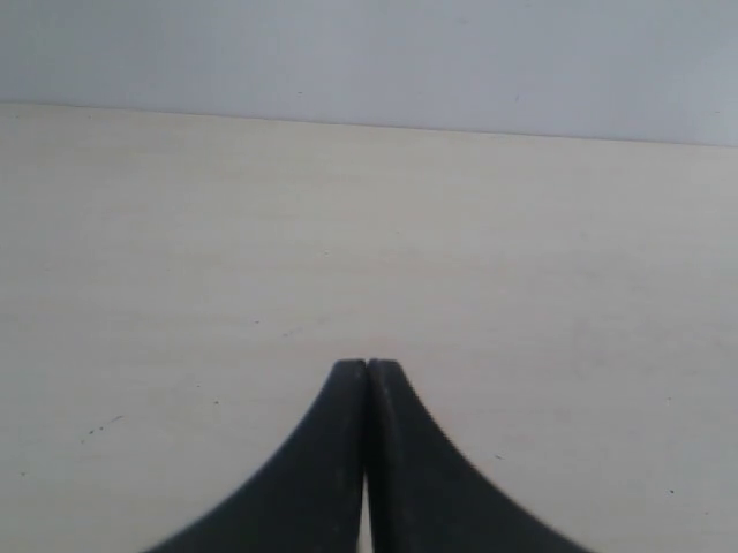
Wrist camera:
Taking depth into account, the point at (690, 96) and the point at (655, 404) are 46.2 cm apart.
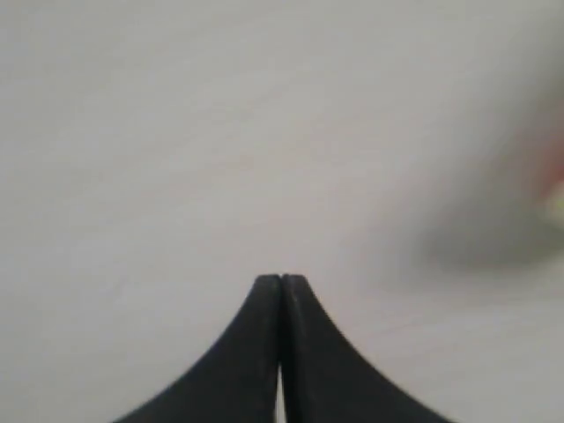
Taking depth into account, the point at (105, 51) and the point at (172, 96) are 5.3 cm apart.
